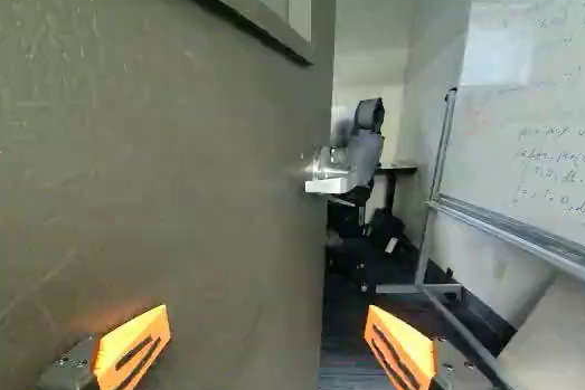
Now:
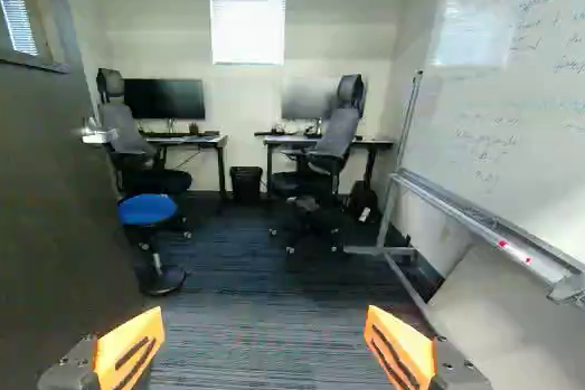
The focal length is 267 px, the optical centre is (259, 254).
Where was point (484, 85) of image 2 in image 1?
[557, 93]
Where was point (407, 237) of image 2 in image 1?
[448, 271]
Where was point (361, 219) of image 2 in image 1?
[388, 251]
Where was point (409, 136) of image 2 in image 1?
[447, 158]
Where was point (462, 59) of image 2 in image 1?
[516, 67]
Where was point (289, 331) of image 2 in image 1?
out of view
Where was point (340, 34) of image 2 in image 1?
[349, 63]
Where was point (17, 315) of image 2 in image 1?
out of view
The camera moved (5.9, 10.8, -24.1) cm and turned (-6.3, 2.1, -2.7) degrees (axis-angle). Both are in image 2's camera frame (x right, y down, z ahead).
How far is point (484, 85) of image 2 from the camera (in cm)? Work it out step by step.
Same point in image 1: (557, 93)
Lens distortion: too large to triangulate
Estimated depth ≈ 102.8 cm
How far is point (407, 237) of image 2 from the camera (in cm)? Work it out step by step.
Same point in image 1: (448, 271)
Lens distortion: small
Corrected for the turn = (448, 271) rotated by (6.3, -2.1, 2.7) degrees = (433, 250)
Shift in x = 433 - 407 = 26 px
Pixels from centre = 433 - 259 = 174 px
Depth = (focal length * move right - pixels from centre * move ahead) / shift = (267 * 5.9 - 174 * (-24.1)) / 26 = (1575.3 - (-4193.4)) / 26 = 5768.7 / 26 = 221.9 cm
